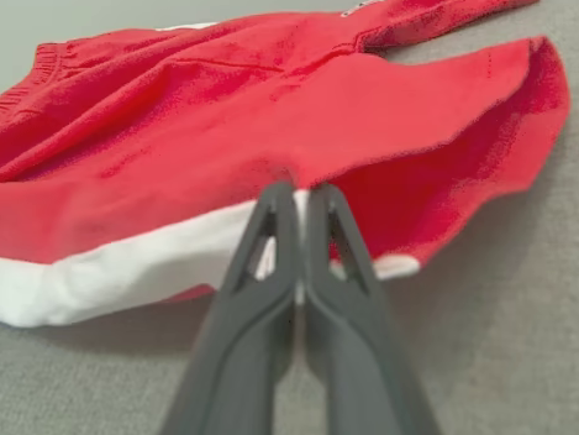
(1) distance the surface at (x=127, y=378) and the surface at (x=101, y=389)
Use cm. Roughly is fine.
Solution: Approximately 1 cm.
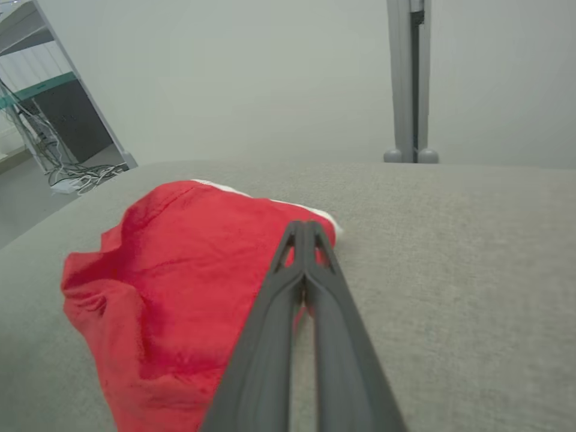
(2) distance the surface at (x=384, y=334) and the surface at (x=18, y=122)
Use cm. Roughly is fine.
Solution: Approximately 222 cm.
